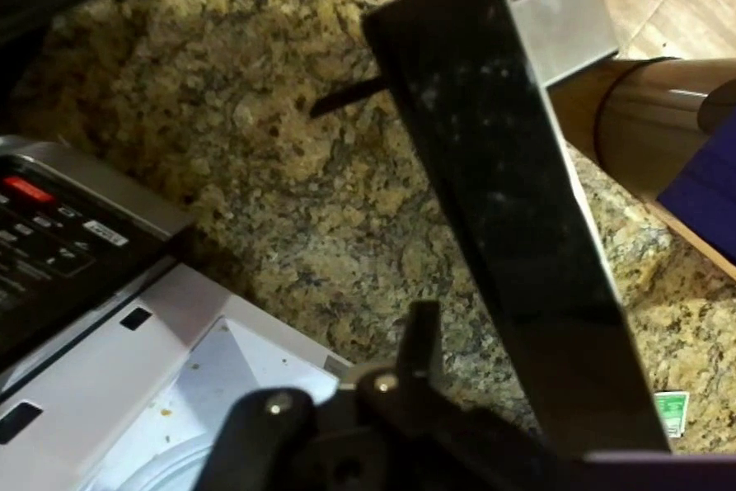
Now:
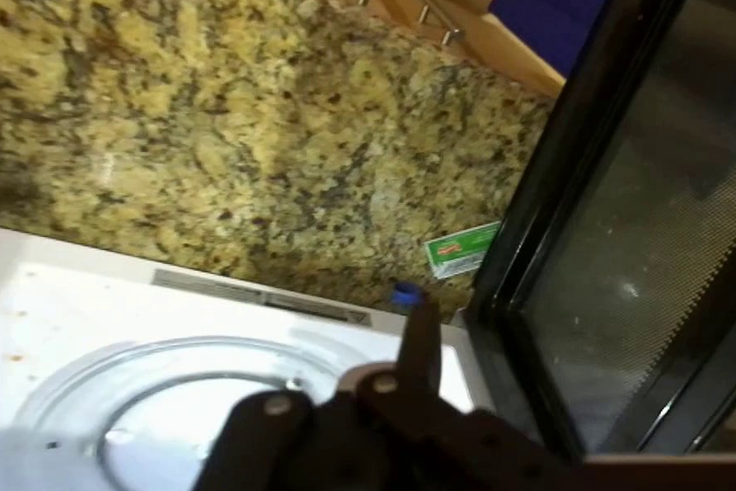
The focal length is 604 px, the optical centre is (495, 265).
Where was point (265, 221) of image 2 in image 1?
hidden
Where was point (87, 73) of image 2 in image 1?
[345, 162]
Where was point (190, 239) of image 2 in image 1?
[360, 337]
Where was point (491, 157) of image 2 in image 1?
[668, 325]
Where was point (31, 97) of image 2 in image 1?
[289, 172]
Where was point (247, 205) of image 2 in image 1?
hidden
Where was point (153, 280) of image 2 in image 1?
[324, 366]
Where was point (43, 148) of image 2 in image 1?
[275, 218]
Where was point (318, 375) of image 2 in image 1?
out of view
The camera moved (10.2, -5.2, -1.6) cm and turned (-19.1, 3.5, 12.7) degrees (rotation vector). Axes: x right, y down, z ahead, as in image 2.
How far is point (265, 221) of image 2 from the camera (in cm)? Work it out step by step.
Same point in image 1: hidden, so can't triangulate
Estimated depth ≈ 47.2 cm
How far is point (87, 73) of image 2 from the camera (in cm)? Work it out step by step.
Same point in image 1: (345, 162)
Lens distortion: small
Corrected for the turn = (345, 162) rotated by (19.1, -3.5, -12.7) degrees = (239, -22)
Disparity in x = 239 − 87 = 152 px
Pixels from centre = 239 − 495 = -256 px
Depth = (focal length × move right − pixels from centre × move ahead) ÷ disparity = (604 × 10.2 − (-256) × (-1.6)) ÷ 152 = (6160.8 − 409.6) ÷ 152 = 5751.2 ÷ 152 = 37.8 cm
